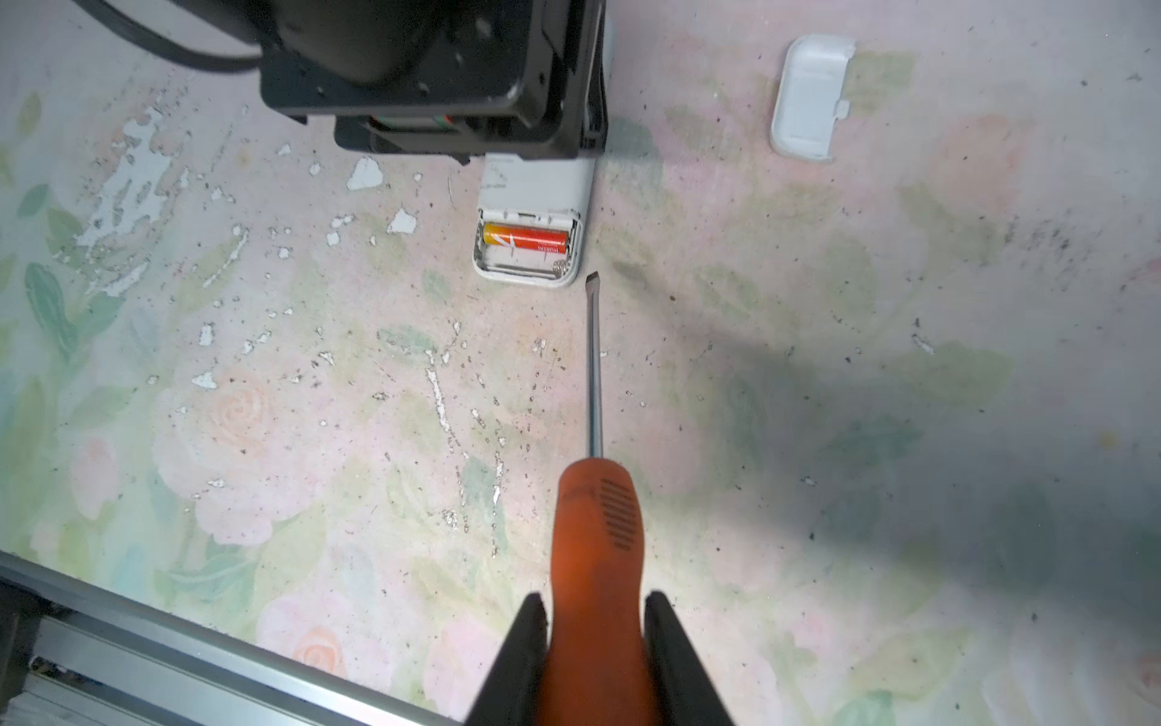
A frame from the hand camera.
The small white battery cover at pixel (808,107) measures 3 cm across.
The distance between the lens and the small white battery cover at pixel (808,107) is 20 cm.
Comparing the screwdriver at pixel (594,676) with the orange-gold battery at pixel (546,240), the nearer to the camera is the screwdriver.
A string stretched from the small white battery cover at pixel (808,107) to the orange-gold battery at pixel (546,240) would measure 14 cm.
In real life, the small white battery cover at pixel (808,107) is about 6 cm long.
